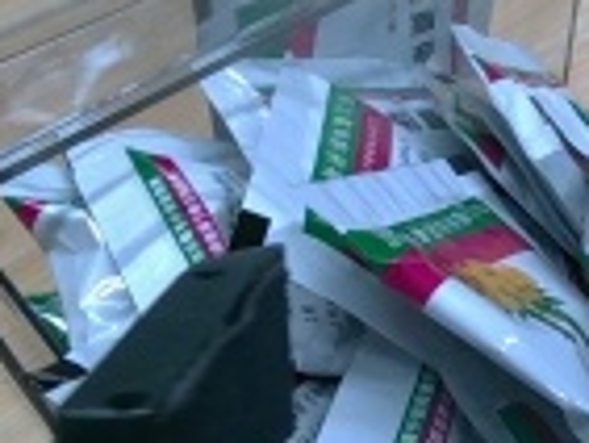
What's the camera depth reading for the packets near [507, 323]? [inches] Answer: 4.4 in.
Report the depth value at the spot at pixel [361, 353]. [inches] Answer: 5.4 in.
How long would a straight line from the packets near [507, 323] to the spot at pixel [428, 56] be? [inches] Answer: 3.9 in.
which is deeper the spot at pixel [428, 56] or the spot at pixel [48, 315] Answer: The spot at pixel [428, 56].
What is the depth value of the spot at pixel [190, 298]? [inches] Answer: 3.4 in.
